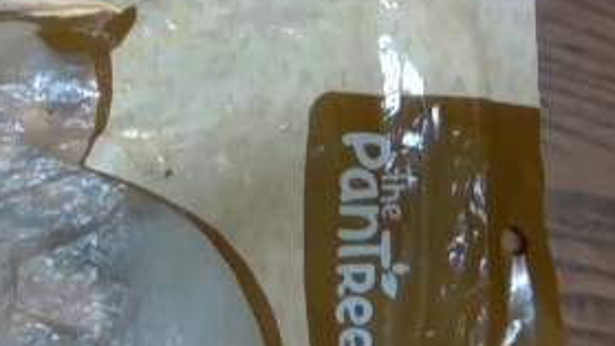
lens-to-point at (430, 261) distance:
171 mm
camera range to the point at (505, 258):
178 mm
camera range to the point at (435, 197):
173 mm
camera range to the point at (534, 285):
179 mm
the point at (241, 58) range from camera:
164 mm
